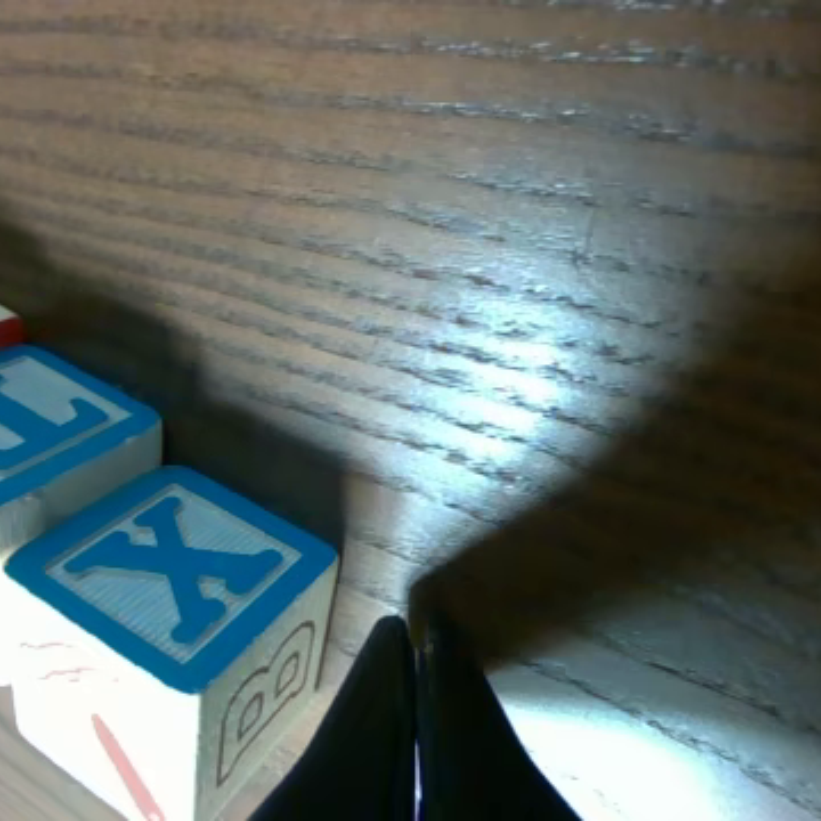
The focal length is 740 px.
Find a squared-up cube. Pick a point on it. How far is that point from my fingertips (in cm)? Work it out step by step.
Where the fingertips would meet: at (402, 679), depth ≈ 9.5 cm
Squared-up cube: at (174, 582), depth ≈ 8.9 cm
Forward = object depth − fingertip depth = 8.9 − 9.5 = -0.6 cm
Right of the fingertips ≈ -2.7 cm
Down from the fingertips ≈ -1.4 cm
Straight-line distance = √(forward² + right² + down²) = √((-0.6)² + (-2.7)² + (-1.4)²) = 3.1 cm
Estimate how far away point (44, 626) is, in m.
0.085
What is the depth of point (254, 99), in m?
0.079
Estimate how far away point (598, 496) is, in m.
0.077
